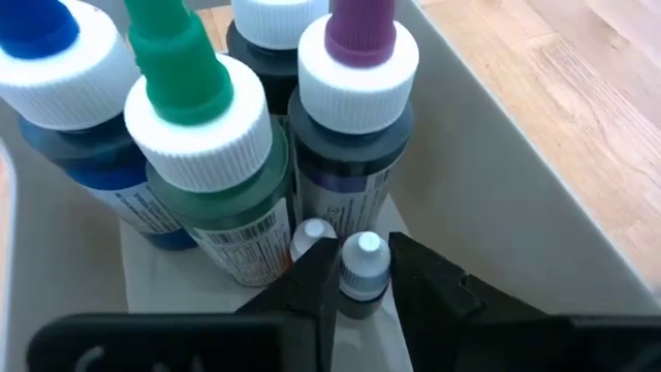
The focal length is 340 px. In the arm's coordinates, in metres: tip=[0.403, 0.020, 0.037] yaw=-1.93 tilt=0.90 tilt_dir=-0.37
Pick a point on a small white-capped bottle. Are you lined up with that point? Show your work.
Small white-capped bottle: at (362, 267)
Where the gripper would land if lowered vertically: (364, 244)
Offset right in the image ≈ -0.002 m
Offset up in the image ≈ -0.011 m
Image right, in the arm's axes = (cos(yaw), sin(yaw)) = (cos(-1.93), sin(-1.93)) = (-0.352, -0.936)
Image up, in the arm's axes = (-sin(yaw), cos(yaw)) = (0.936, -0.352)
Move = offset right × image right + offset up × image up = -0.002 × (-0.352, -0.936) + (-0.011) × (0.936, -0.352) = (-0.010, 0.006) m
New position = tip + move = (0.403, 0.020) + (-0.010, 0.006) = (0.393, 0.026) m
Distance to move = √((-0.010)² + 0.006²) = 0.012 m
Lined up (within 0.02 m)? 0.012 < 0.02, so yes
